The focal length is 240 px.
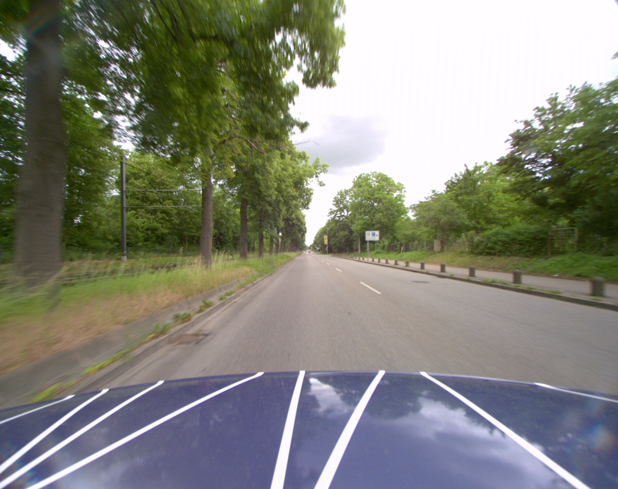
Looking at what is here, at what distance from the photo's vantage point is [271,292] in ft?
31.9

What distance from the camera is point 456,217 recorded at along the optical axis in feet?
80.2

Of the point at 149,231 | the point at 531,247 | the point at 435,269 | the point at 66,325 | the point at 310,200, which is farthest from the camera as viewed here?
the point at 149,231

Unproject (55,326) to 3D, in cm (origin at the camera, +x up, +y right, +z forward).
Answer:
(-134, -417, 370)

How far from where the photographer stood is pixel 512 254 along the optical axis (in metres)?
15.3

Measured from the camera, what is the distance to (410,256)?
27.3 m

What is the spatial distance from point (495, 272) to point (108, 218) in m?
35.1

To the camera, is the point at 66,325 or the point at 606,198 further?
the point at 606,198

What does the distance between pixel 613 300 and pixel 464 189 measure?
828 inches

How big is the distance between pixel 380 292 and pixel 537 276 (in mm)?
9347

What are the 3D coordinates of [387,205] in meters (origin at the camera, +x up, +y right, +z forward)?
(7.33, 14.68, 45.01)

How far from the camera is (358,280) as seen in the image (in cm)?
1234

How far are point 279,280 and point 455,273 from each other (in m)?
10.8

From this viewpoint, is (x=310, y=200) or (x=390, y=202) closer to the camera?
(x=310, y=200)

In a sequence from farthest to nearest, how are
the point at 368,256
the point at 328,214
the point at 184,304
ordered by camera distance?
the point at 328,214, the point at 368,256, the point at 184,304

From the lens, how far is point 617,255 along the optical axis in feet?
34.7

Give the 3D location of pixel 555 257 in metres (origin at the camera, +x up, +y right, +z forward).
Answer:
(-0.74, 13.44, 13.28)

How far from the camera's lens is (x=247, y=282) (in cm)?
1000

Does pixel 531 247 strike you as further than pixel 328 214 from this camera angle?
No

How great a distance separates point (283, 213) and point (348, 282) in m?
12.7

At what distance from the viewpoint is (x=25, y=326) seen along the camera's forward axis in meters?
3.08

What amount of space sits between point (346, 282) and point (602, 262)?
10862 mm

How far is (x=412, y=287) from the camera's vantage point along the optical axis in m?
9.96
